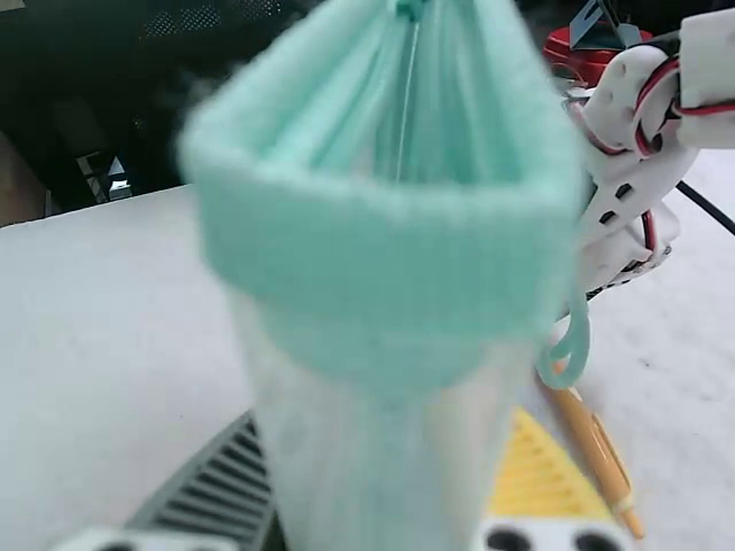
Query: Estimate how far from the lens pixel 74,129 is. Answer in mm. Return JSON.
Result: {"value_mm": 1247}
Query: Which sits in front relative to the camera, pixel 72,349 or pixel 207,62? Return JSON.
Result: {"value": "pixel 72,349"}
Query: What's the depth of pixel 617,171 in this frame (mm)? Return JSON.
Result: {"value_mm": 206}
Query: Say how far pixel 167,385 is from pixel 72,349. Answer in mm. Return JSON.
Result: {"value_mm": 74}
Query: Is it more than 200 millimetres from the camera to pixel 167,385? Return JSON.
Result: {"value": true}
